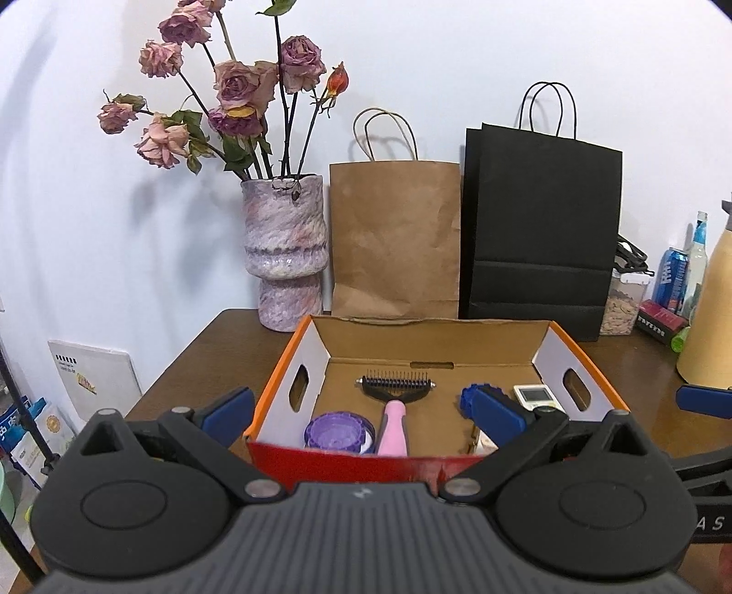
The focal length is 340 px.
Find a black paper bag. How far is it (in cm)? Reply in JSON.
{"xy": [542, 205], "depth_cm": 43.2}
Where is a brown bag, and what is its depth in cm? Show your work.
Position in the image: (395, 213)
Endpoints: (331, 213), (460, 213)
Size in the image = 460 - 331 = 129 px
Physical size ~ 20.2 cm
Depth = focal length * physical size / size in the image = 340 * 20.2 / 129 = 53.2 cm
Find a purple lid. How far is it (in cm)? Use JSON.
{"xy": [341, 432], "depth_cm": 30.1}
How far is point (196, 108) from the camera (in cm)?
49.3
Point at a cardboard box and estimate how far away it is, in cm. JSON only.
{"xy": [329, 351], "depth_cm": 44.7}
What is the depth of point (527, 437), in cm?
7.7
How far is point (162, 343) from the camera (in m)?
0.706
